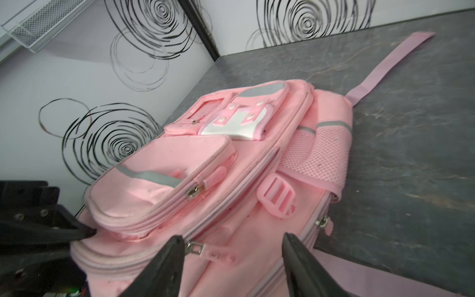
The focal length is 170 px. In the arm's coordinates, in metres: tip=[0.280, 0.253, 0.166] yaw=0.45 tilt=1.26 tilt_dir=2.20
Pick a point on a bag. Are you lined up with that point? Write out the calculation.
Bag: at (238, 178)
Spot straight below the gripper: (267, 261)
Error right in the picture ~ -0.011 m
Error up in the picture ~ 0.061 m
Picture right, in the arm's axes = (cos(yaw), sin(yaw)) = (cos(0.45), sin(0.45)) = (0.900, 0.435)
Picture up, in the arm's axes = (-sin(yaw), cos(yaw)) = (-0.435, 0.900)
Move = error right * picture right + error up * picture up = -0.011 * (0.900, 0.435) + 0.061 * (-0.435, 0.900) = (-0.036, 0.050) m
New position = tip + move = (0.280, 0.253) + (-0.036, 0.050) = (0.244, 0.303) m
Length of the move = sqrt((-0.036)**2 + 0.050**2) = 0.062 m
Lined up (within 0.02 m)? 0.062 >= 0.02, so no
